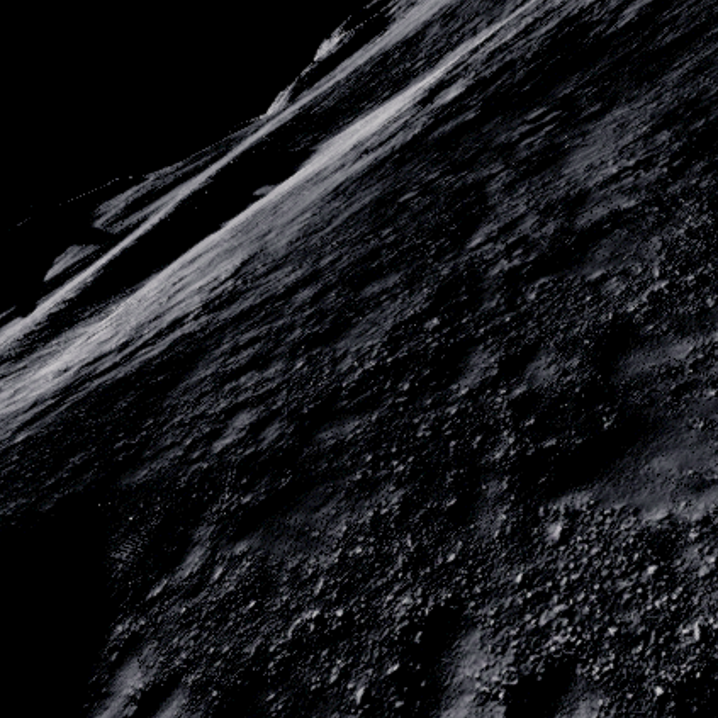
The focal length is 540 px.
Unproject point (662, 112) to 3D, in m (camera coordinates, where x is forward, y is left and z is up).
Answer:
(11.00, -5.96, 4.76)

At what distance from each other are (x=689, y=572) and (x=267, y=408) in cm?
658

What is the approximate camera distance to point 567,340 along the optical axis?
694 centimetres

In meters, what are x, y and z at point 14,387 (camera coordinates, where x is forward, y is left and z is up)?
(19.38, 12.04, -1.09)

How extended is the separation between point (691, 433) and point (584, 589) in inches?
75.2

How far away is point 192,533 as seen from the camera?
7568 millimetres

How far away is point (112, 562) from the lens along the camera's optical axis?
7971mm

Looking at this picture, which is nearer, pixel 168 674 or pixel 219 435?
pixel 168 674

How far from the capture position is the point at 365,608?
5.27m

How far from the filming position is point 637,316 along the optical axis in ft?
22.0

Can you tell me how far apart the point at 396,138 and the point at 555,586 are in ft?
59.1

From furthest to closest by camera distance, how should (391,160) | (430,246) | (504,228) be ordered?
(391,160) → (430,246) → (504,228)

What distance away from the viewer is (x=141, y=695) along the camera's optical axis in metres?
5.81

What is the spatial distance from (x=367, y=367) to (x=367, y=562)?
360cm

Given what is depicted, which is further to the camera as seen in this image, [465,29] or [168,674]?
[465,29]

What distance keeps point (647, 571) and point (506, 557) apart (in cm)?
121

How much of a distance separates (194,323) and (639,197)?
10.5 meters

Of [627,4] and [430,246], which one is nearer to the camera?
[430,246]

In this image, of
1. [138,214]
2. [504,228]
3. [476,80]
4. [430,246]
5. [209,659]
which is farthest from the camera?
[138,214]

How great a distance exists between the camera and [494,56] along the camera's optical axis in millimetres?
22152

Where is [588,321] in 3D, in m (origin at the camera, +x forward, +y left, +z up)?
(7.05, -2.98, 0.46)

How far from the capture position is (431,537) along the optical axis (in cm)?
556

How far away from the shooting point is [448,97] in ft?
67.4
